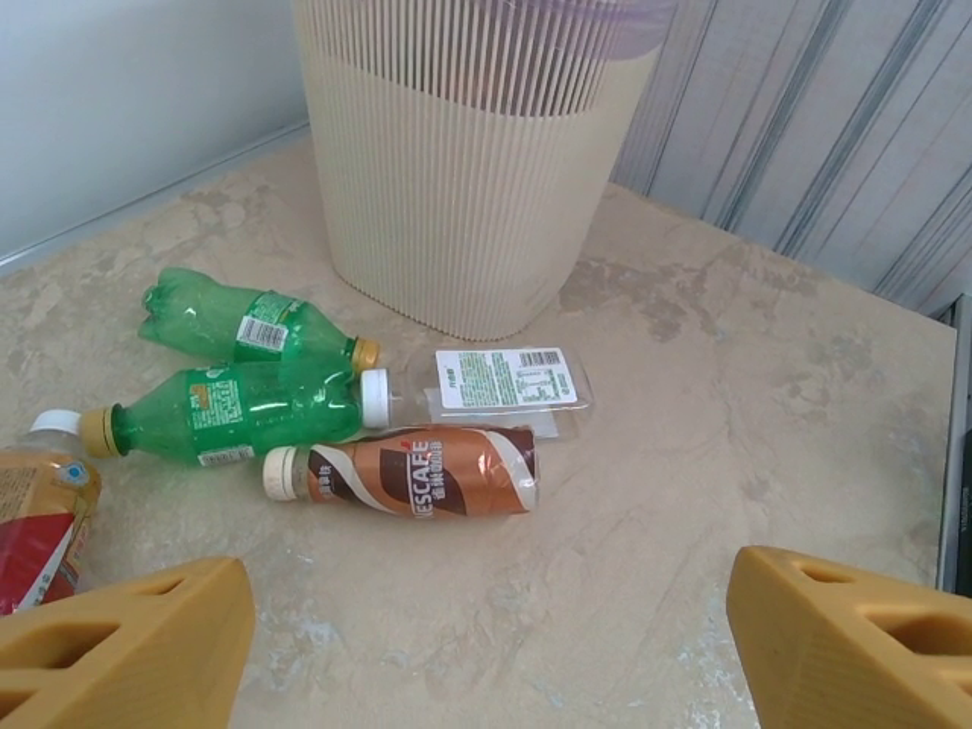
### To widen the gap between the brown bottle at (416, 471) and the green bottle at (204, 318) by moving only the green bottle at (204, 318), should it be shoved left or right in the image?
left

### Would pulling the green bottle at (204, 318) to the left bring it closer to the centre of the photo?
no

